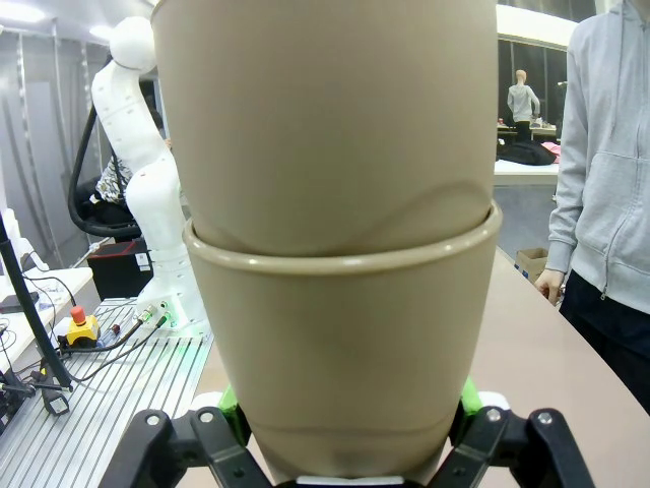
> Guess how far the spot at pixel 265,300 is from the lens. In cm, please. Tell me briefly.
Measured from the camera, the spot at pixel 265,300 is 6.6 centimeters away.
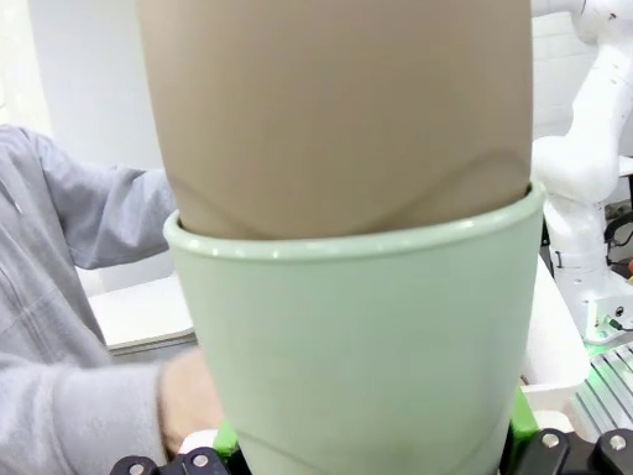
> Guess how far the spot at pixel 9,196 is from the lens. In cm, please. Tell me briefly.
Measured from the camera, the spot at pixel 9,196 is 51.5 centimeters away.
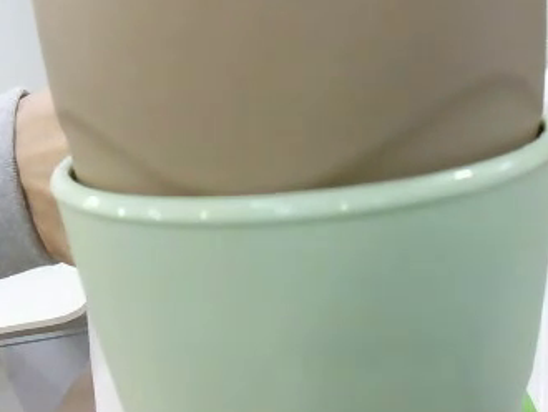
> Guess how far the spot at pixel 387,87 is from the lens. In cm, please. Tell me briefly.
Measured from the camera, the spot at pixel 387,87 is 6.0 centimeters away.
